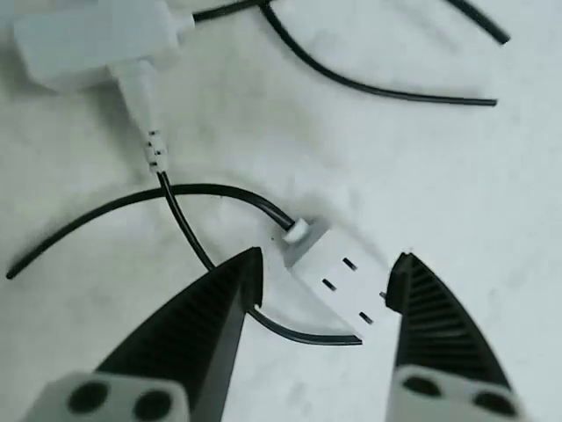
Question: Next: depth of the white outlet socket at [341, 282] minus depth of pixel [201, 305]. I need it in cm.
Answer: 6.6 cm

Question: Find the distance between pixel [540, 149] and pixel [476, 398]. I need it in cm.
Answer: 15.2 cm

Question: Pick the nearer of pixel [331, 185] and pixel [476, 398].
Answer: Pixel [476, 398]

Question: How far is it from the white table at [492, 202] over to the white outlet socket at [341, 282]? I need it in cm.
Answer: 8.1 cm

